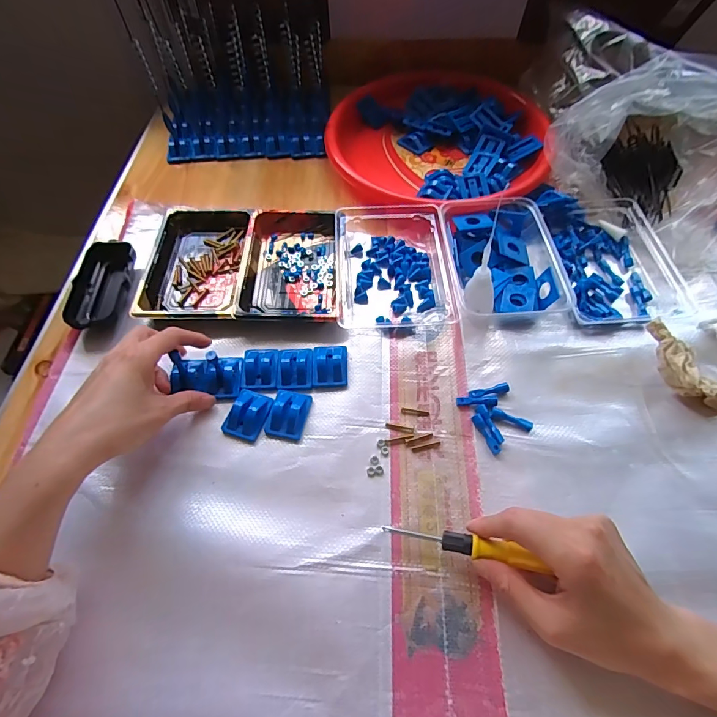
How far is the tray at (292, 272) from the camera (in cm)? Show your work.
Edge pixels: (287, 211), (287, 318)
Actual size ≈ 12.0 cm
Apparent size = 318 - 211 = 107 px
Focal length ≈ 410 px
Distance = focal length · actual size / apparent size = 410 · 12.0 / 107 = 46.0 cm
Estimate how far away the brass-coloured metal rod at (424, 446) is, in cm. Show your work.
Edge pixels: (411, 450), (441, 442)
Actual size ≈ 2.7 cm
Apparent size = √((441 - 411)² + (450 - 442)²) = 31 px
Distance = focal length · actual size / apparent size = 410 · 2.7 / 31 = 35.7 cm
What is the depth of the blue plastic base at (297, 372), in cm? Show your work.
Edge pixels: (295, 349), (295, 390)
Actual size ≈ 4.0 cm
Apparent size = 390 - 349 = 41 px
Distance = focal length · actual size / apparent size = 410 · 4.0 / 41 = 40.0 cm
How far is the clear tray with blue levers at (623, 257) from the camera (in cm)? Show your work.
Edge pixels: (555, 189), (606, 325)
Actual size ≈ 15.9 cm
Apparent size = √((606 - 555)² + (325 - 189)²) = 145 px
Distance = focal length · actual size / apparent size = 410 · 15.9 / 145 = 45.0 cm
